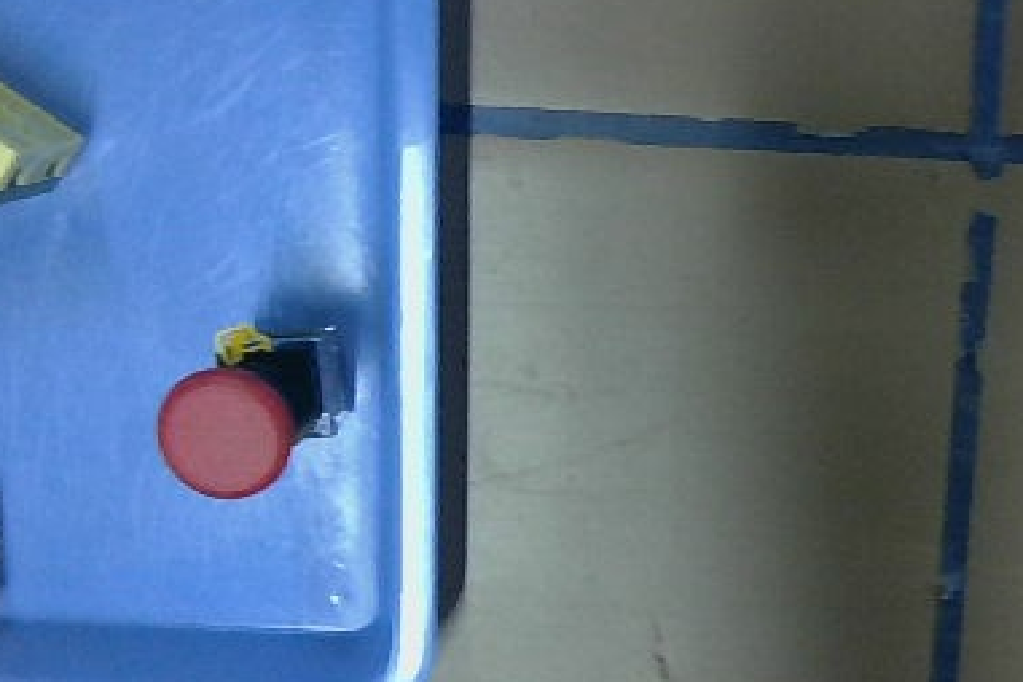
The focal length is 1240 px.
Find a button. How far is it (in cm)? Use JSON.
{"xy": [224, 428], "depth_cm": 35.5}
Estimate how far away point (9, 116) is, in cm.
39.1
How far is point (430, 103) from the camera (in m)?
0.384
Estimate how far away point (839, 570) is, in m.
0.447
